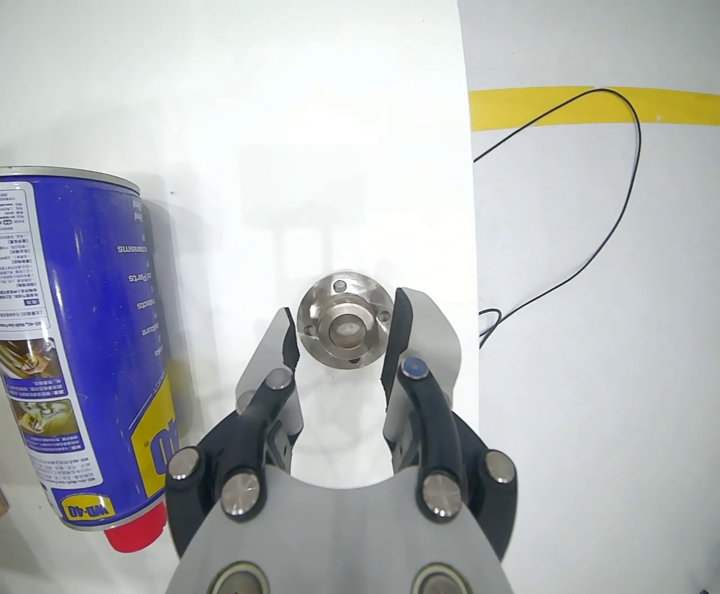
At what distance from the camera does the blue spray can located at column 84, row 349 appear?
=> In camera coordinates, the blue spray can located at column 84, row 349 has a depth of 10.6 cm.
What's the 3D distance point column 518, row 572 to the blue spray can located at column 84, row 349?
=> Measured in 3D, the distance from point column 518, row 572 to the blue spray can located at column 84, row 349 is 137.0 cm.
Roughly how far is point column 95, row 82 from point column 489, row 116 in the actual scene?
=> From point column 95, row 82 to point column 489, row 116 it is 78.8 cm.
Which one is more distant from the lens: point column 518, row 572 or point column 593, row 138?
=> Of point column 518, row 572 and point column 593, row 138, the one with the larger depth is point column 518, row 572.
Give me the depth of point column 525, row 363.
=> Seen from the camera, point column 525, row 363 lies at a depth of 76.3 cm.
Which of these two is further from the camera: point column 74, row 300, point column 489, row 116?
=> Of point column 74, row 300 and point column 489, row 116, the one with the larger depth is point column 489, row 116.
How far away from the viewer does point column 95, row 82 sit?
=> In camera coordinates, point column 95, row 82 has a depth of 13.4 cm.
